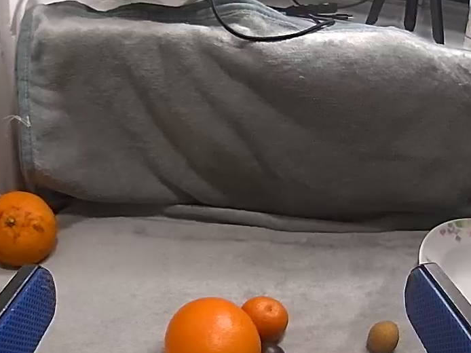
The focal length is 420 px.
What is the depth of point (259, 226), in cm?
43.1
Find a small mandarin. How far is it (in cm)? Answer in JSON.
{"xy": [265, 318], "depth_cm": 28.7}
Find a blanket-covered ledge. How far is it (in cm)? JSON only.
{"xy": [307, 115], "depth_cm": 37.3}
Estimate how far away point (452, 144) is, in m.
0.375
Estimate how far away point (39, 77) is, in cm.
37.3
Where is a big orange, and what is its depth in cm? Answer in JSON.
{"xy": [213, 345], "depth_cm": 23.4}
